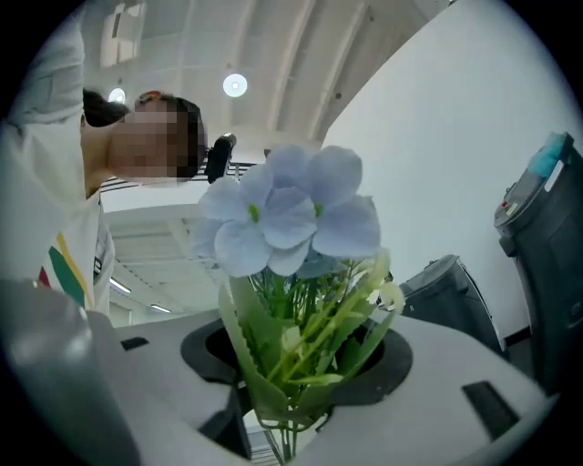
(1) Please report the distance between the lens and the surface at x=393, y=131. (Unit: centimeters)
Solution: 114.2
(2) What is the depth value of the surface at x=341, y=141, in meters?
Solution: 1.961
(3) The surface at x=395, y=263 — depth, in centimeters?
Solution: 133.3
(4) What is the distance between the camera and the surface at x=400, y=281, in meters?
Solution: 1.266
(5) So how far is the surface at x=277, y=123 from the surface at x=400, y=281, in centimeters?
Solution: 534.7
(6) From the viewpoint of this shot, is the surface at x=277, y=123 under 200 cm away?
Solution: no
